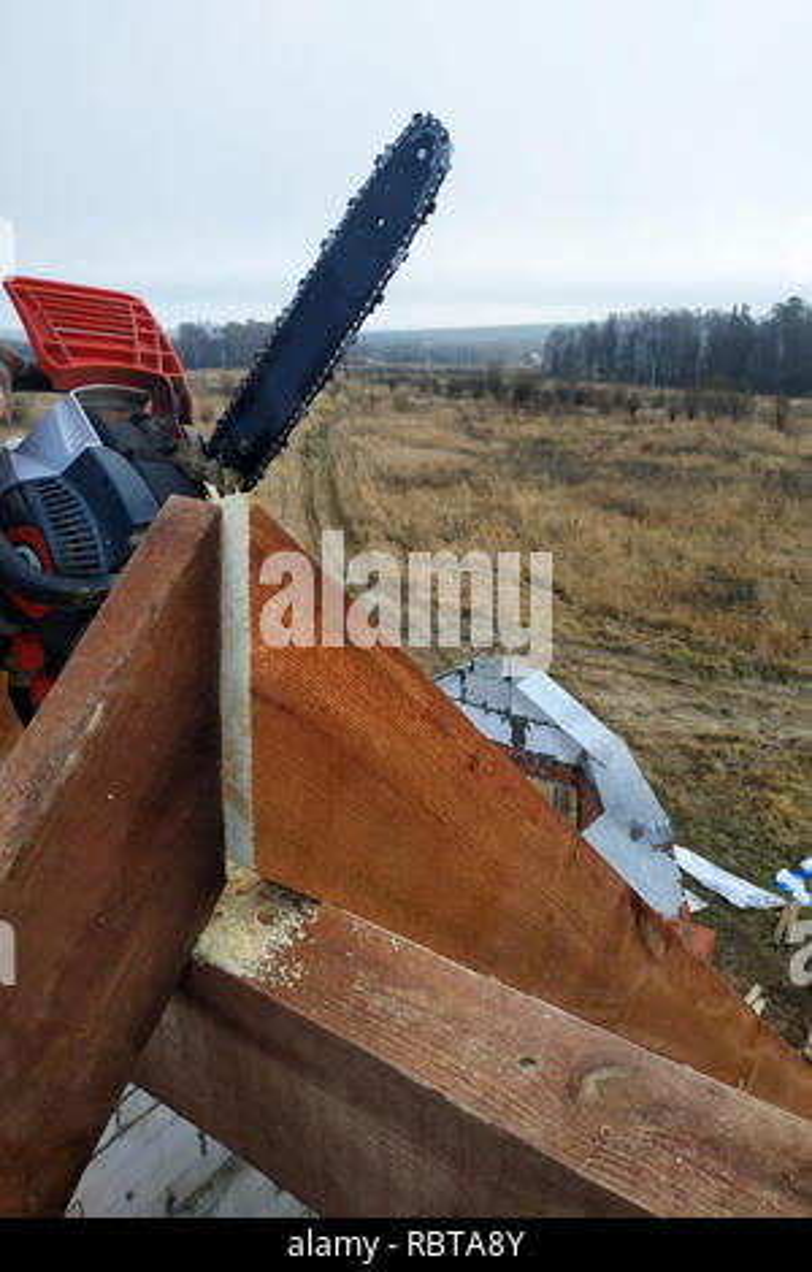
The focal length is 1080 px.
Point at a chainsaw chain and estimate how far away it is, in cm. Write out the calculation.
Location: (350, 331)
Edges: (220, 488), (442, 125)
Size in the image = sqrt((442 - 220)**2 + (488 - 125)**2) = 426 px
Physical size ~ 34.0 cm
Depth = focal length * physical size / size in the image = 1080 * 34.0 / 426 = 86.2 cm
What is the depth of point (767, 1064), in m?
0.391
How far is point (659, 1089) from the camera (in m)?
0.305
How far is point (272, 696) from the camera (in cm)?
31.7
